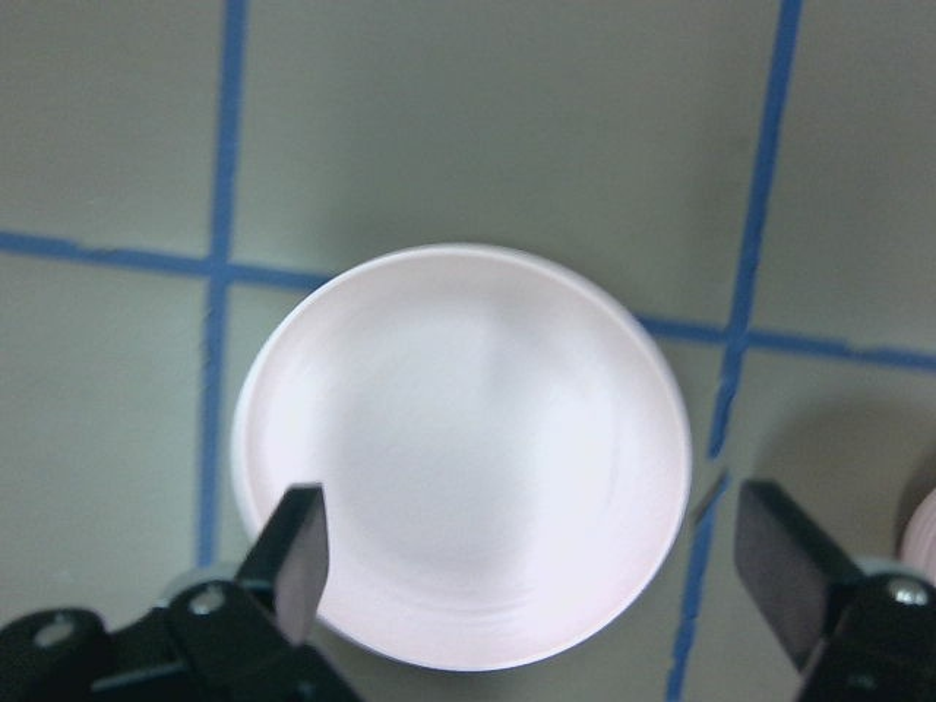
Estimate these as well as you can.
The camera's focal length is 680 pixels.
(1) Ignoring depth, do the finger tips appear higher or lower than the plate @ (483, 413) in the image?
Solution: lower
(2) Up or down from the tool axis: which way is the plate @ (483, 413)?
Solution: down
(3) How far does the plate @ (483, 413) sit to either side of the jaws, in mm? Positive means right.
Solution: -14
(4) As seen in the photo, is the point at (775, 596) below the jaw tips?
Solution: yes
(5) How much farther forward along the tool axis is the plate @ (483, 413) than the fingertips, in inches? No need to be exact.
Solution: 8
